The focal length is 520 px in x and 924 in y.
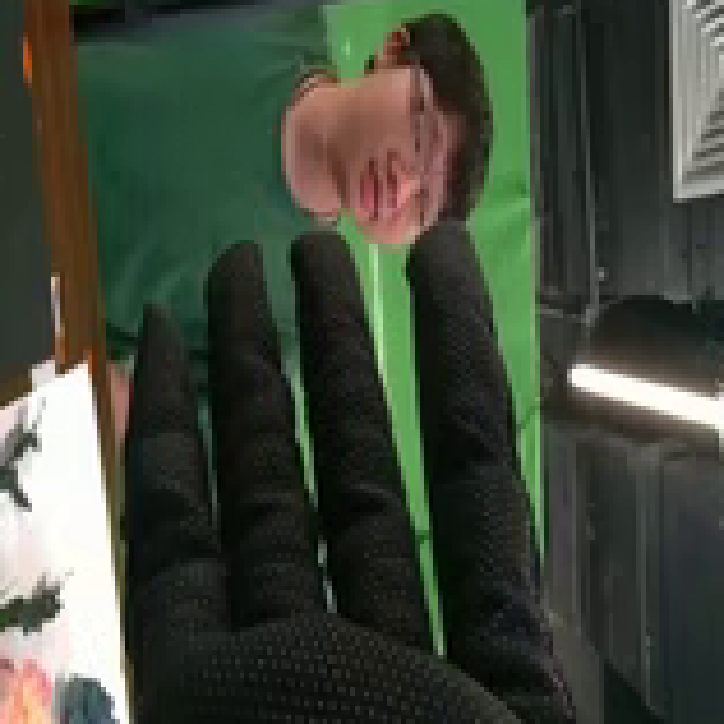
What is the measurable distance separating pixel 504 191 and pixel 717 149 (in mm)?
1068

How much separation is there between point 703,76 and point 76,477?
246.4 cm

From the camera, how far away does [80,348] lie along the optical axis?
16.44 inches

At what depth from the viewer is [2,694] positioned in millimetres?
244

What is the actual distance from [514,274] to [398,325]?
45.0 cm

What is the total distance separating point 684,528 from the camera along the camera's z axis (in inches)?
100.86

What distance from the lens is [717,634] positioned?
8.078ft

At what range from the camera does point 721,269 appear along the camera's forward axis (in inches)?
88.40

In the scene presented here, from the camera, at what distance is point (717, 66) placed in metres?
2.098

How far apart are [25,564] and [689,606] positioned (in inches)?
117.14

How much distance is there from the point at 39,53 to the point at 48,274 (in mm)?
98

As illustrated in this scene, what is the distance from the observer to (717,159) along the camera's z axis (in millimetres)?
2142

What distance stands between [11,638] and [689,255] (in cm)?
269.9

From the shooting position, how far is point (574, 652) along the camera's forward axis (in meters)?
3.673

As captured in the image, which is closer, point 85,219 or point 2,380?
point 2,380

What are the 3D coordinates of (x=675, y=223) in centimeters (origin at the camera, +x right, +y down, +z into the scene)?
(140.6, -34.9, 242.7)

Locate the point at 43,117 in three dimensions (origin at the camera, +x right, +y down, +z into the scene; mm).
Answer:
(-239, -103, 378)

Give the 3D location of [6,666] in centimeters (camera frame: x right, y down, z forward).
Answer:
(-18.2, 8.8, 25.2)

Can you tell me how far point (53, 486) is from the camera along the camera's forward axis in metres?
0.334
